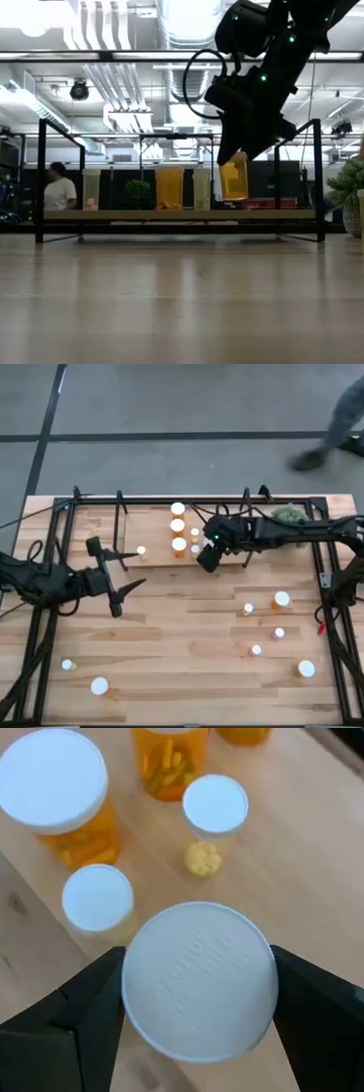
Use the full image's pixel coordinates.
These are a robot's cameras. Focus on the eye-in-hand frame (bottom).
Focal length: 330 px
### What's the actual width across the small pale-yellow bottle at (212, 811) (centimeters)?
2 centimeters or so.

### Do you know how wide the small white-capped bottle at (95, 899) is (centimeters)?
Best guess: 3 centimeters.

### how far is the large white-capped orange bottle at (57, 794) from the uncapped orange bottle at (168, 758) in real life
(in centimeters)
I get 7 centimeters.

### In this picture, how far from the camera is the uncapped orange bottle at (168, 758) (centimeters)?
Close to 17 centimeters.

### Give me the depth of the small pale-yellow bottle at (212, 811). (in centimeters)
The small pale-yellow bottle at (212, 811) sits about 13 centimeters away.

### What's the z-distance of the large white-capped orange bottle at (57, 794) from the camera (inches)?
5 inches, roughly.

